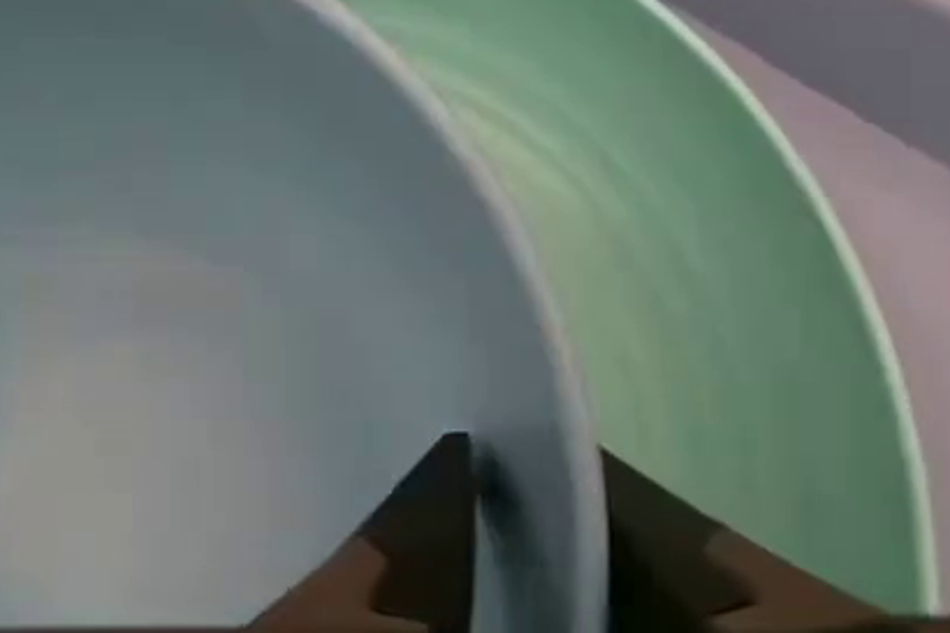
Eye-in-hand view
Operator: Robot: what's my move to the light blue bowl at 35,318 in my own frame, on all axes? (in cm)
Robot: left by 8.0, up by 1.2, forward by 2.6
